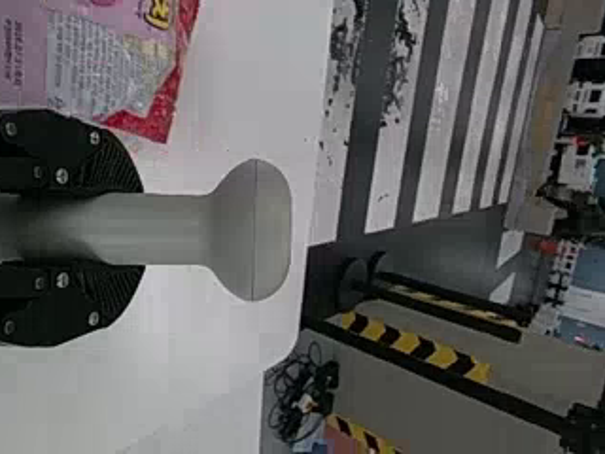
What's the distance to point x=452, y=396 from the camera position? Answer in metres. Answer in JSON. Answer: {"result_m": 2.095}
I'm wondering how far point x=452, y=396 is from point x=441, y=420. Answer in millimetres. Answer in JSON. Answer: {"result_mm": 145}
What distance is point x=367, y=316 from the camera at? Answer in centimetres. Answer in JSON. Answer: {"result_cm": 239.5}
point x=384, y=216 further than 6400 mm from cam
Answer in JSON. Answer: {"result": false}
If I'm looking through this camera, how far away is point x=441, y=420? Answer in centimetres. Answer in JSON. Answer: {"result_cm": 211.8}
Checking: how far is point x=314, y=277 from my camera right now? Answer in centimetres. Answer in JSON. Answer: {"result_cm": 211.0}
